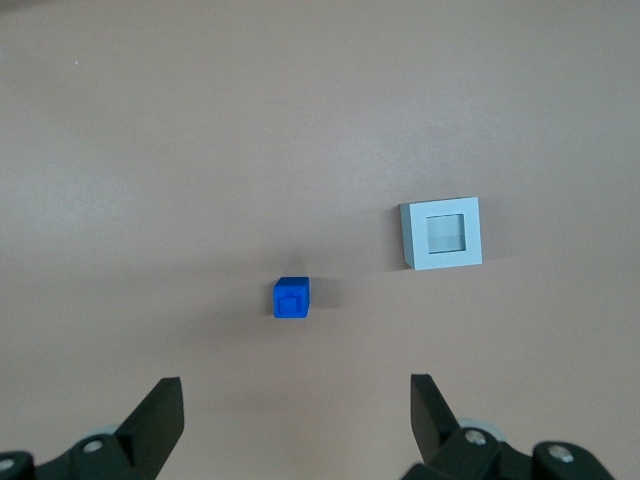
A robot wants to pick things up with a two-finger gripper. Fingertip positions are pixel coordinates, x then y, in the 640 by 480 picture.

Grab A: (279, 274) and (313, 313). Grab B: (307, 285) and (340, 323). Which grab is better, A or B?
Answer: A

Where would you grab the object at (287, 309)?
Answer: [[270, 297], [314, 297]]

